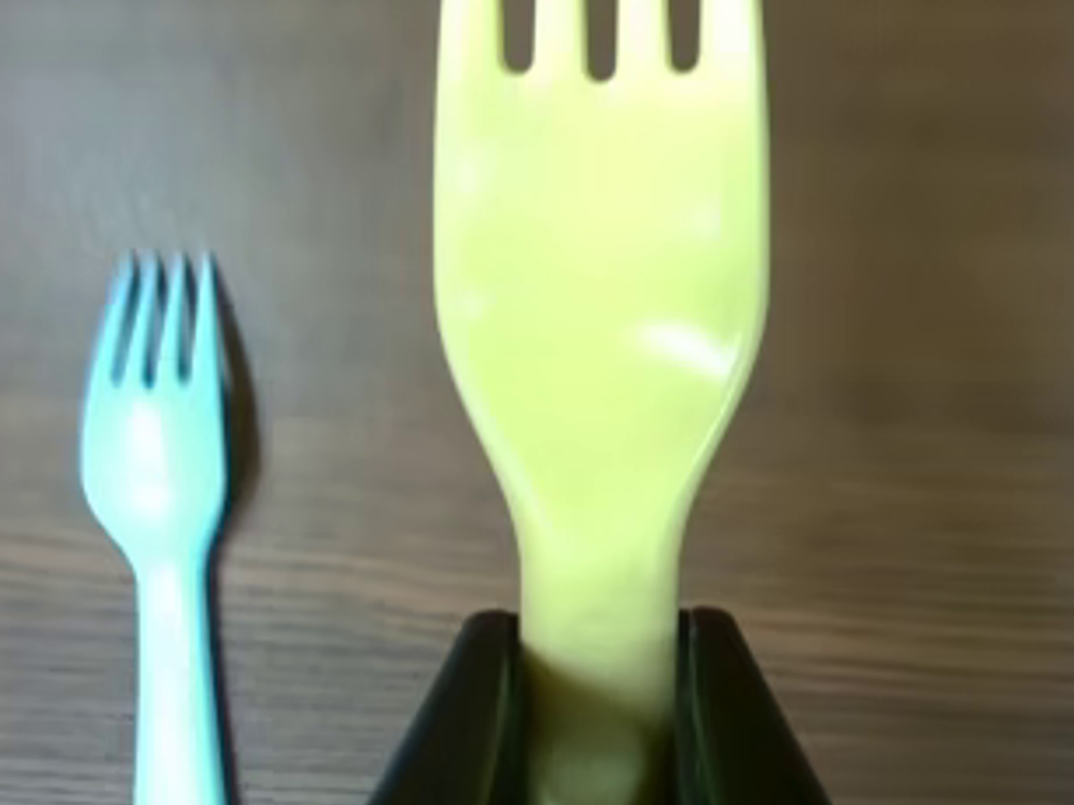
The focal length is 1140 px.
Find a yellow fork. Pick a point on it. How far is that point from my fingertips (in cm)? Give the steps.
Where the fingertips would meet: pixel (598, 667), depth ≈ 9.5 cm
Yellow fork: pixel (596, 169), depth ≈ 9.7 cm
Forward = object depth − fingertip depth = 9.7 − 9.5 = 0.2 cm
Right of the fingertips ≈ 0.0 cm
Down from the fingertips ≈ -4.2 cm
Straight-line distance = √(forward² + right² + down²) = √(0.2² + 0.0² + (-4.2)²) = 4.2 cm
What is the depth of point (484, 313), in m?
0.098
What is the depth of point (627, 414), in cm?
9.7
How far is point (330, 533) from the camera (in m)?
0.211
